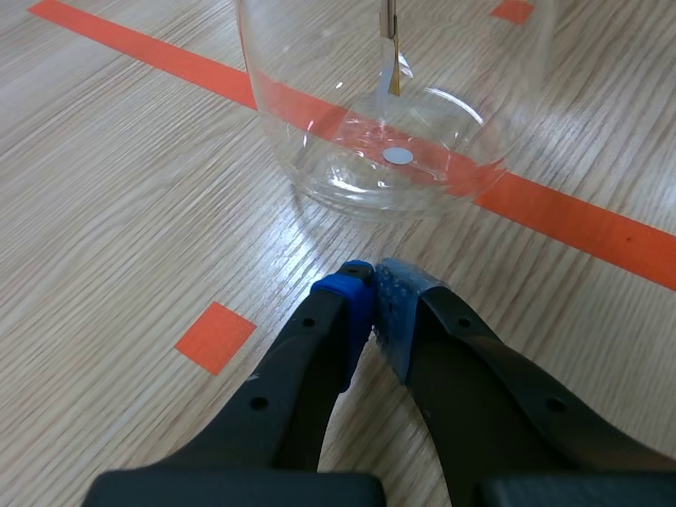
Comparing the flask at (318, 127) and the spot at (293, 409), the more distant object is the flask at (318, 127).
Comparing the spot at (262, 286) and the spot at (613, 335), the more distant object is the spot at (262, 286).
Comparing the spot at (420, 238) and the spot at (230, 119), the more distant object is the spot at (230, 119).
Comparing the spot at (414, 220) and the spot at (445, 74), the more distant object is the spot at (445, 74).
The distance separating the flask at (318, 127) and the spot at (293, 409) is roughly 0.144 m.
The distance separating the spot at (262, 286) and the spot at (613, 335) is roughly 0.108 m.
